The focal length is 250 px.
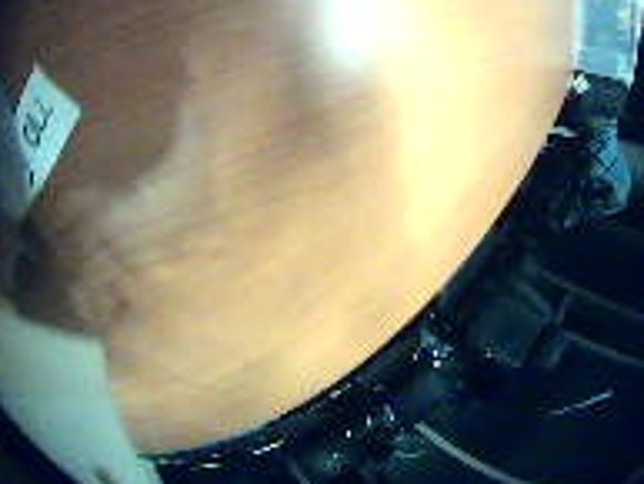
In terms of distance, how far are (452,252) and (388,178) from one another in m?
0.172

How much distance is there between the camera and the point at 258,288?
129 mm

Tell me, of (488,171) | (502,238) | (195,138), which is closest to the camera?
(195,138)

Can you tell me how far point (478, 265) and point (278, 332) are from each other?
1.507 meters

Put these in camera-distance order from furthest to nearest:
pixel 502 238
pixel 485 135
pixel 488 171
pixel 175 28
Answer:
pixel 502 238 → pixel 488 171 → pixel 485 135 → pixel 175 28

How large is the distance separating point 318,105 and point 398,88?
1.82 inches

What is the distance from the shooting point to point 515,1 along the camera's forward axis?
105 millimetres

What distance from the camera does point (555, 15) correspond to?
0.167 meters

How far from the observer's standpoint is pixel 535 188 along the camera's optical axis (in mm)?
1415

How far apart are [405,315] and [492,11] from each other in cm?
29.8

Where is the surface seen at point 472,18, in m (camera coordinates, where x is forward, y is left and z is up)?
(0.094, -0.098, 0.131)

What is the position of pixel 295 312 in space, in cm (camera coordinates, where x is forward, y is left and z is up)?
(15.7, 1.6, -4.2)

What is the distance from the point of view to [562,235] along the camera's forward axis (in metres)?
1.389

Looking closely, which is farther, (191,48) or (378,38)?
(378,38)

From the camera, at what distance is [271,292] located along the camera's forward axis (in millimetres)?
135

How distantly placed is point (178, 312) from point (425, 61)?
0.174 metres

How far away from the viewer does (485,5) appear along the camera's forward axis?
0.092 meters

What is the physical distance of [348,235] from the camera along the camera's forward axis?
0.462 ft

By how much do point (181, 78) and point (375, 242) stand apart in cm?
13.5

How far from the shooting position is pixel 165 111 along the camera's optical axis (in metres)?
0.062

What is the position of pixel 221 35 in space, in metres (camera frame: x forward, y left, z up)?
(0.054, 0.033, 0.057)

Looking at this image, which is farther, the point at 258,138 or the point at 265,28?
the point at 258,138
